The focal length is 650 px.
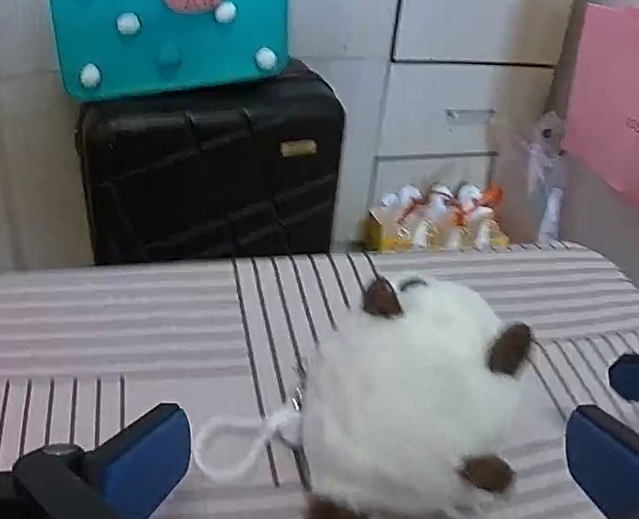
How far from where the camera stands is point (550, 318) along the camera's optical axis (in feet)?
1.03

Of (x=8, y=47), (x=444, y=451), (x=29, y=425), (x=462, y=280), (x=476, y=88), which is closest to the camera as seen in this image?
(x=444, y=451)

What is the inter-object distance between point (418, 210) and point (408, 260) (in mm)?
881

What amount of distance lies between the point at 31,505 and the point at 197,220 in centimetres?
78.4

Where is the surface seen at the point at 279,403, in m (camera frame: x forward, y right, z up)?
(0.255, -0.016, -0.057)

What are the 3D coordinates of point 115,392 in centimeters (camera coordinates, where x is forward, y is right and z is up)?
(25.1, -8.3, -5.4)

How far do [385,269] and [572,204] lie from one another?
892mm

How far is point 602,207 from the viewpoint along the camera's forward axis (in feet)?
3.37

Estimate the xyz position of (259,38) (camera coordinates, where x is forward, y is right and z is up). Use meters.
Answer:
(0.790, -0.080, 0.280)

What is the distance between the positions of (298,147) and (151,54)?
22.8 centimetres

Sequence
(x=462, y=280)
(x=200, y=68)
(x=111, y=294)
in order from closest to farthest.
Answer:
(x=111, y=294) < (x=462, y=280) < (x=200, y=68)

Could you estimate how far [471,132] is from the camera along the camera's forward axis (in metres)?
1.18

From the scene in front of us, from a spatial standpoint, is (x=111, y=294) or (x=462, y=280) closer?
(x=111, y=294)

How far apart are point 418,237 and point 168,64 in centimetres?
56.4

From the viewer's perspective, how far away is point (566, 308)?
32.4cm

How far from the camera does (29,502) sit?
0.277 ft

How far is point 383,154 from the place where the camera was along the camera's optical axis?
116.1cm

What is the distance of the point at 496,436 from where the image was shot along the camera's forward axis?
0.19m

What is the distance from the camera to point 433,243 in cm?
114.3

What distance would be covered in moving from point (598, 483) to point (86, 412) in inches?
7.70

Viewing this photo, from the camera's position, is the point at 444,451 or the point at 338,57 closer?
the point at 444,451

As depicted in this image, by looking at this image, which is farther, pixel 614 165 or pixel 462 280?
pixel 614 165

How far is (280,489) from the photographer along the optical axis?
0.729 ft
